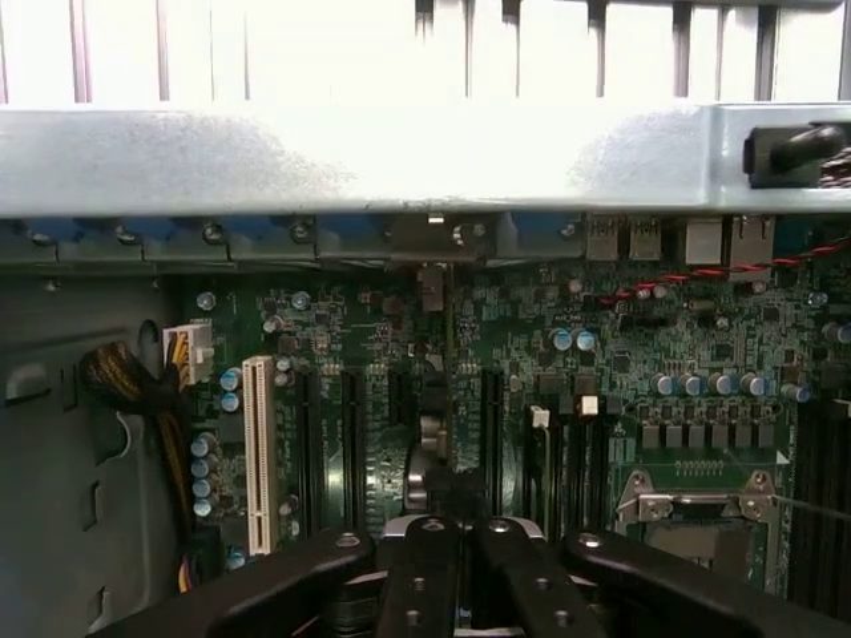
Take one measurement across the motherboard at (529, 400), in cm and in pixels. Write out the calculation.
Physical span ≈ 27.5 cm
Endpoints: (193, 385), (800, 413)
Span in pixels = √((800 - 193)² + (413 - 385)²) = 608 px
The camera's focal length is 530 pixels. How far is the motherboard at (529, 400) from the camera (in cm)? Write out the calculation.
Depth = focal length · physical span / span in pixels = 530 · 27.5 / 608 = 24.0 cm
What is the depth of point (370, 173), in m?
0.079
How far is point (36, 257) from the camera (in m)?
0.121
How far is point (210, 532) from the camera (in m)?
0.233
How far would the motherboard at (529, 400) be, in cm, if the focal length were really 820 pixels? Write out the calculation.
Depth = focal length · physical span / span in pixels = 820 · 27.5 / 608 = 37.1 cm
